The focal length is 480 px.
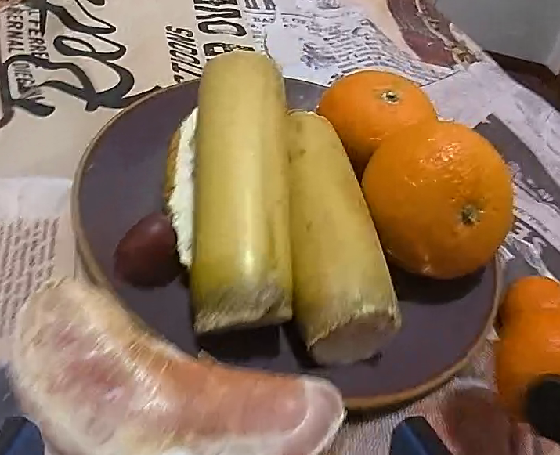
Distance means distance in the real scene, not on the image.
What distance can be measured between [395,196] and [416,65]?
0.262 meters

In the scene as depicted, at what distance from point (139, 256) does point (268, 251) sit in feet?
0.156

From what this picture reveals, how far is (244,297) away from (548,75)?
2.507m

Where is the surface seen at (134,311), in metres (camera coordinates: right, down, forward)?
(-0.047, 0.027, 0.150)

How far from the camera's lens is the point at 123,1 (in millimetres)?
388

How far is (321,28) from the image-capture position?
1.403 feet

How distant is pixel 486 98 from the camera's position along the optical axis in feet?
1.226

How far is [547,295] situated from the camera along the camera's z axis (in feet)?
0.606

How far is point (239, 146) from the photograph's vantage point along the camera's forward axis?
0.167 meters

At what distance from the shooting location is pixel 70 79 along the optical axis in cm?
26.7

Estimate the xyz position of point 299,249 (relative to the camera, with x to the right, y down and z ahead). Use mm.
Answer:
(7, 7, 165)

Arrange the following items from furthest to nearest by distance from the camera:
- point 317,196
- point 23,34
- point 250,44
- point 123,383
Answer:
point 250,44, point 23,34, point 317,196, point 123,383

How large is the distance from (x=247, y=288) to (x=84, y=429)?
6.3cm

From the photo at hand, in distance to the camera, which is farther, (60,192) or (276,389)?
(60,192)

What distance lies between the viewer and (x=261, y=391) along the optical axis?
5.19 inches

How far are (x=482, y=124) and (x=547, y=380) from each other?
0.258 m

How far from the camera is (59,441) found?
0.114 meters

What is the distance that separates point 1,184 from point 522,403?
0.710 feet

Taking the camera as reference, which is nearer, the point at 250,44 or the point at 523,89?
the point at 250,44

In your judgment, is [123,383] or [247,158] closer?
[123,383]

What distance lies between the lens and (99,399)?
4.76 inches

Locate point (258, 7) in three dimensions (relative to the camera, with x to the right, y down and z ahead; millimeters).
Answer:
(-15, -214, 433)

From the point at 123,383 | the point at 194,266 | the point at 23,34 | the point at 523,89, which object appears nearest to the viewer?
the point at 123,383
